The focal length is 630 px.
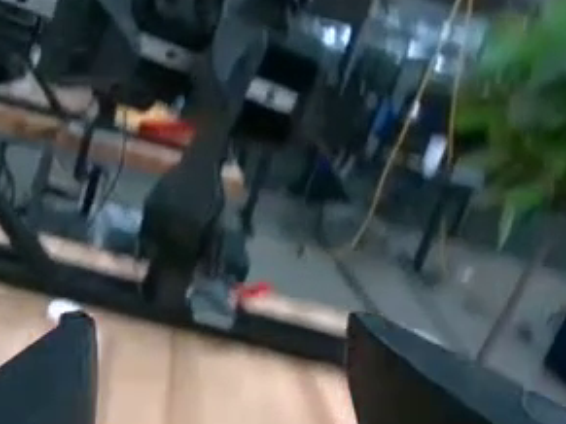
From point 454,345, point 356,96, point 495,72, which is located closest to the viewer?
point 495,72

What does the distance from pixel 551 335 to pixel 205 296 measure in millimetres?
3793

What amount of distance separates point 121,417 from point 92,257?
12.23 inches

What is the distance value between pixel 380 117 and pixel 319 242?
1018 millimetres

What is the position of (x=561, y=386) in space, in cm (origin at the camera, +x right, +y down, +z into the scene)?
(138.3, 88.4, 342.0)

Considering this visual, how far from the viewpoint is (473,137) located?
20.29 inches

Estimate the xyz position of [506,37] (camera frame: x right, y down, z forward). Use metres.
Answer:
(0.149, -0.118, 0.463)

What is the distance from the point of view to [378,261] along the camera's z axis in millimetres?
4779

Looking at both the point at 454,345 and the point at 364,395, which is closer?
the point at 364,395

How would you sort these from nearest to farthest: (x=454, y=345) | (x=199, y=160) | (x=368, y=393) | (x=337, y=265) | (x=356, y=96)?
(x=368, y=393) < (x=199, y=160) < (x=454, y=345) < (x=337, y=265) < (x=356, y=96)

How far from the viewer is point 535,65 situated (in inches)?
17.25

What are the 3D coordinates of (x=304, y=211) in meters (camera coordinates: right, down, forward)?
(0.144, -0.006, 4.961)

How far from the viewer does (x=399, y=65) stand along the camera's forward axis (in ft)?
15.731

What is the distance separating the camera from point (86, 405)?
89 mm

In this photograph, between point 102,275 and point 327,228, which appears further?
point 327,228

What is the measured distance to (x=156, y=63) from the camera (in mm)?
340

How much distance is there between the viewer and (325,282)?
379.5cm

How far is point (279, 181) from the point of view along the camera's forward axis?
16.114 ft

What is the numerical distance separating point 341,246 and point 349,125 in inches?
35.15

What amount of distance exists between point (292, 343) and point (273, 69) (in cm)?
43.4

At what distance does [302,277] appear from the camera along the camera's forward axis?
3783 millimetres

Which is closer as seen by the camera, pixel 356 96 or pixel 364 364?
pixel 364 364

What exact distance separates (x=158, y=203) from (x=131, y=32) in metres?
0.380
